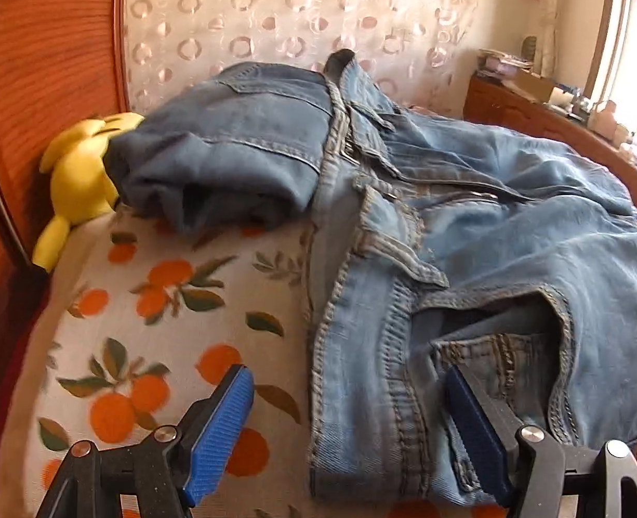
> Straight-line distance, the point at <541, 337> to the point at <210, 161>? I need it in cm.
Looks like 17.8 centimeters.
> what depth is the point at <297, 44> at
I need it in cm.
Estimated at 164.9 centimeters.
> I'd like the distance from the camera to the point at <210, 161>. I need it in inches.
6.1 inches from the camera.
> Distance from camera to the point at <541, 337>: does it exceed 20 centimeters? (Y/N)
N
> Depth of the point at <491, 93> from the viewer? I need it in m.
Roughly 1.712 meters from the viewpoint.
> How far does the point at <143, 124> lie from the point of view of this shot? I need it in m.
About 0.205 meters from the camera.
